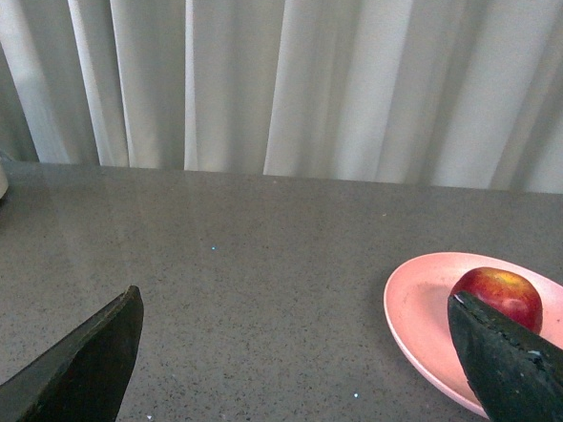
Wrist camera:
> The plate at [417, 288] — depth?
Around 45.3 centimetres.
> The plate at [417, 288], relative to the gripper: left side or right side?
Right.
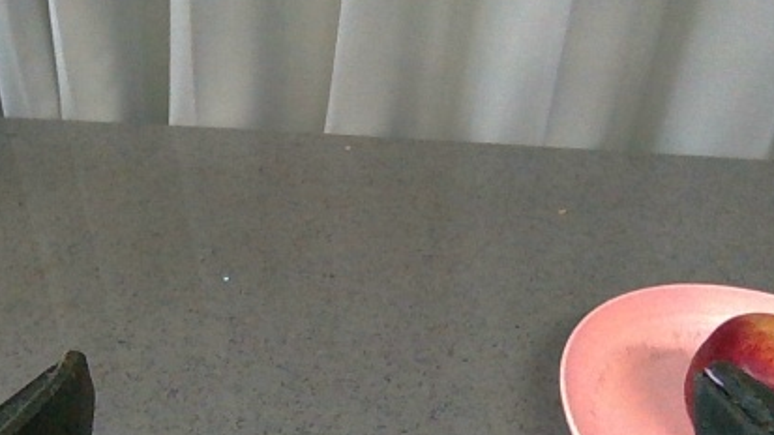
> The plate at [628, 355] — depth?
Around 45.5 centimetres.
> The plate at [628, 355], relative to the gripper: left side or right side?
Right.
